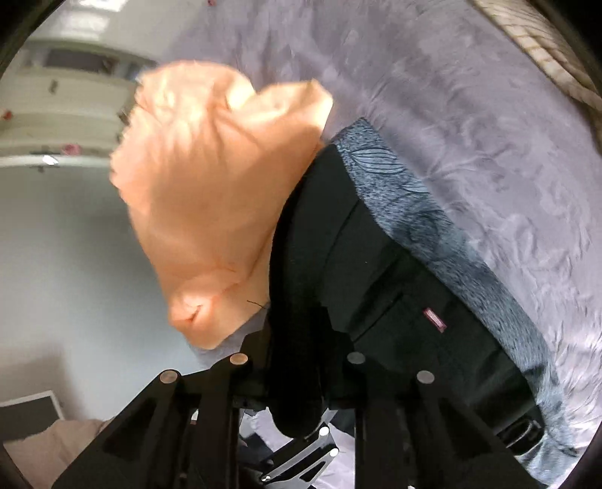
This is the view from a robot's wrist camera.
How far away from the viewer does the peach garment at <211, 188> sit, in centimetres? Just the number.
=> 24.4
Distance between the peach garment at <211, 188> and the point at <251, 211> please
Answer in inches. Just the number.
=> 3.0
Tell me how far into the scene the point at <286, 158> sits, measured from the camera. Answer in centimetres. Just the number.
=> 18.5
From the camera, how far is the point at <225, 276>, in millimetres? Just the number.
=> 233
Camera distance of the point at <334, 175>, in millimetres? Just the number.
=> 160
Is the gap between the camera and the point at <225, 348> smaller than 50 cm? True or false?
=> True.
